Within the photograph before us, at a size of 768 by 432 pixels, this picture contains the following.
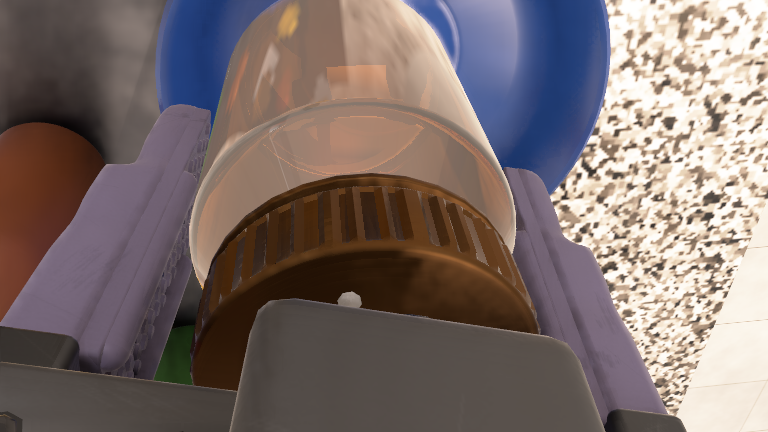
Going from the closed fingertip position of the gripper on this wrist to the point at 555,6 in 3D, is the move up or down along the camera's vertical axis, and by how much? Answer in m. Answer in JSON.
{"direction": "up", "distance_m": 0.077}

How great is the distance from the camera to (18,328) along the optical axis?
82mm

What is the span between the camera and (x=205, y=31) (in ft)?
0.800

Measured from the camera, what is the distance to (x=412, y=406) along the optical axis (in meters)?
0.049

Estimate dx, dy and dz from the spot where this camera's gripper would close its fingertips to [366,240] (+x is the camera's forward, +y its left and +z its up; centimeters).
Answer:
(-7.2, -0.6, -1.1)

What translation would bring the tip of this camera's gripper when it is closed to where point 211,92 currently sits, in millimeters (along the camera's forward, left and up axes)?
(104, 65, 45)

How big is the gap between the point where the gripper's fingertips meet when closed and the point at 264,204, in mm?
59

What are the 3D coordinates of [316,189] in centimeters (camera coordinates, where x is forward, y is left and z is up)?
(9.8, 1.1, 0.4)

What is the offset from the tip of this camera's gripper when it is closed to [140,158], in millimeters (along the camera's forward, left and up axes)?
(-35, 41, 4)

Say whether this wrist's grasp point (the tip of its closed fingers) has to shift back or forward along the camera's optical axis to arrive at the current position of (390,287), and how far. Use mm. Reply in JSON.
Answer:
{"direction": "back", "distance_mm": 68}

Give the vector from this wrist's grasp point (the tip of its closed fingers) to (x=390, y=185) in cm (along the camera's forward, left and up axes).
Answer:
(-5.9, -0.9, -0.3)

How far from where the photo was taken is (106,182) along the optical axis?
0.113 metres

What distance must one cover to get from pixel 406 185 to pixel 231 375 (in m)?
0.041

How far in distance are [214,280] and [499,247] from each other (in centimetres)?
4.6

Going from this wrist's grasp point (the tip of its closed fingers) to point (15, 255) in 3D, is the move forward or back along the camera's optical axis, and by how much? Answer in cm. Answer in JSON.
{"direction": "forward", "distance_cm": 6.1}

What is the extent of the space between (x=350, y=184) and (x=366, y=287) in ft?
0.060

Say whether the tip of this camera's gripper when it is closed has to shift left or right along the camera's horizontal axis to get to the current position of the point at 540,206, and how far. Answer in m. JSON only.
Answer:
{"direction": "right", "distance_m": 0.044}

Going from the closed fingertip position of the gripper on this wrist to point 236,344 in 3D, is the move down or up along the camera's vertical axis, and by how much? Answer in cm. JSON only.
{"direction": "down", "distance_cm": 2.8}

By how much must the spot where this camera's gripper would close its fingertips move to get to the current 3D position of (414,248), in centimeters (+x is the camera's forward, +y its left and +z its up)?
(-7.2, -1.2, -1.3)

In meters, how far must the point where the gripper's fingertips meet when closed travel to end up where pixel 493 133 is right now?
0.155
